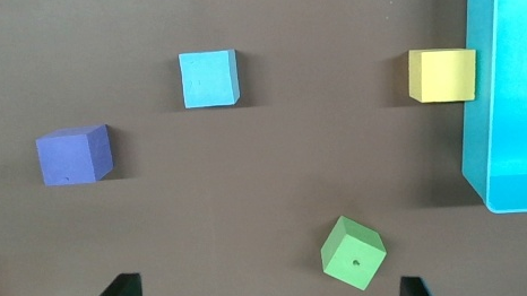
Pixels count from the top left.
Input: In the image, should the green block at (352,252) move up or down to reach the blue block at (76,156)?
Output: up
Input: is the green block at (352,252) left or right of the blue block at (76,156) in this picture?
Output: right
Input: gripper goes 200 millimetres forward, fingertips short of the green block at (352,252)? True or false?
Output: true
